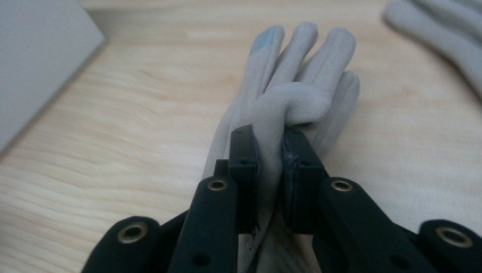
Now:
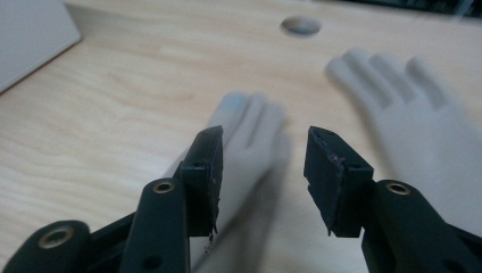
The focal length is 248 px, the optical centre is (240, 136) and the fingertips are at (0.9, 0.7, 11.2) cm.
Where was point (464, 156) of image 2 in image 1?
out of view
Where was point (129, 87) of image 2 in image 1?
[162, 80]
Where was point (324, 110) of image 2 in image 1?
[390, 66]
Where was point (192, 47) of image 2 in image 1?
[220, 25]
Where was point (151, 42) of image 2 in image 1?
[176, 29]
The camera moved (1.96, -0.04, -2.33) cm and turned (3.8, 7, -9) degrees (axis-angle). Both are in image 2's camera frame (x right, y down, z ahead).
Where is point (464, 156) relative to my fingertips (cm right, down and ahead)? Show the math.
In image 1: out of view, so can't triangulate
Estimated depth ≈ 18.5 cm
Right of the camera ≈ 16.9 cm
Down from the camera ≈ 1.5 cm
Offset = (right, down, depth) - fingertips = (16.9, 1.5, 18.5) - (0.9, 0.7, 11.2) = (16.0, 0.8, 7.3) cm
Is that point where the fingertips would close? no
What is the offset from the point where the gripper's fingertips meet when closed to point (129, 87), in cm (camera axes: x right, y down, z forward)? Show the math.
In image 1: (162, 80)
Lens distortion: small
Without the rotation = (162, 80) rotated by (-3.8, -7, 9) degrees = (138, 81)
Shift in x = 138 - 129 = 9 px, too small to triangulate
Estimated depth ≈ 23.8 cm
Right of the camera ≈ -10.8 cm
Down from the camera ≈ -4.8 cm
Offset = (right, down, depth) - fingertips = (-10.8, -4.8, 23.8) - (0.9, 0.7, 11.2) = (-11.7, -5.5, 12.6) cm
Is that point where the fingertips would close? no
